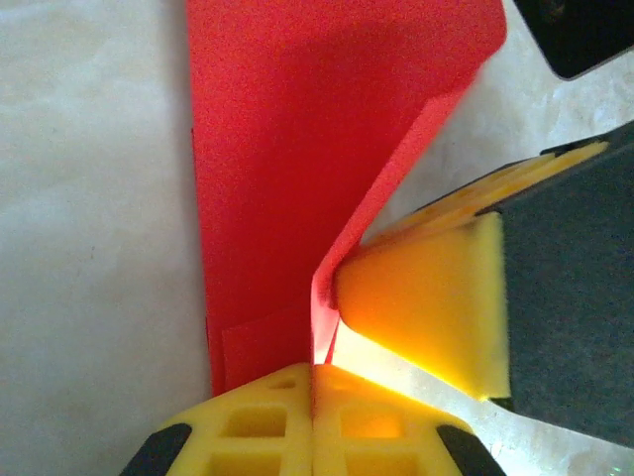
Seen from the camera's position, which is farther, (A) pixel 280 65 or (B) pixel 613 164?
(A) pixel 280 65

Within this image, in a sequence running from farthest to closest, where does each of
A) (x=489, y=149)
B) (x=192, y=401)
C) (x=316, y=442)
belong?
1. (x=489, y=149)
2. (x=192, y=401)
3. (x=316, y=442)

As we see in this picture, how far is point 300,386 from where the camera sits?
77 mm

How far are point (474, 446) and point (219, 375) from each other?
50 millimetres

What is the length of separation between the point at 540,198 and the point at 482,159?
0.100 metres

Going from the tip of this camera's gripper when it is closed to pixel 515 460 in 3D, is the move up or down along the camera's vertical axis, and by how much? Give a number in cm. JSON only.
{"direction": "down", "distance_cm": 6.1}

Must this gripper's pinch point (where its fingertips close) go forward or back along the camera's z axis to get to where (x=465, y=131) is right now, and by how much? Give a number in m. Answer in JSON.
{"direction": "forward", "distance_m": 0.054}

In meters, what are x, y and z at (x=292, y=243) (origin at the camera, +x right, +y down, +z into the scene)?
(-0.004, 0.000, 0.086)

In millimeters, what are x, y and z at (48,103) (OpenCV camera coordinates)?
(-44, -23, 65)

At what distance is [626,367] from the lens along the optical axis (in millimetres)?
64

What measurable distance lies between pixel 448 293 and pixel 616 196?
3.0 cm

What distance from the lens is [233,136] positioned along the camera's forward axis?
81 millimetres

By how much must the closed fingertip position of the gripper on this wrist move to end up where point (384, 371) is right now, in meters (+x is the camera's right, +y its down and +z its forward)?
(0.021, 0.004, 0.022)

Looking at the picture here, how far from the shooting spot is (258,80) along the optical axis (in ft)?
0.267

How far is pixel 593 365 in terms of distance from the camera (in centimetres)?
6.4

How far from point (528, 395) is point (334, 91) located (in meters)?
0.070

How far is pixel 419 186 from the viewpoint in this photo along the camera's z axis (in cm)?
12.8

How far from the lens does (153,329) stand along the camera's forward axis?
7.5 cm

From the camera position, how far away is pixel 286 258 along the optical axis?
0.086 metres

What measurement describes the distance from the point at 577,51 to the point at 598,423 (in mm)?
95

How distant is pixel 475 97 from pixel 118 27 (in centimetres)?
13.0

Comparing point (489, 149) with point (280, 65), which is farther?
point (489, 149)

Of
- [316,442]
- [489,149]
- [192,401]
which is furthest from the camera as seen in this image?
[489,149]

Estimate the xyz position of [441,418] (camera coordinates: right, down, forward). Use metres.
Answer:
(0.022, 0.030, 0.065)

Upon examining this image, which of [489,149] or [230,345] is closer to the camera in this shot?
[230,345]

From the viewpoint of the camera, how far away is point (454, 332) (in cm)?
7.1

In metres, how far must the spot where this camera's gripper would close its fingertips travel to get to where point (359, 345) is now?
0.021
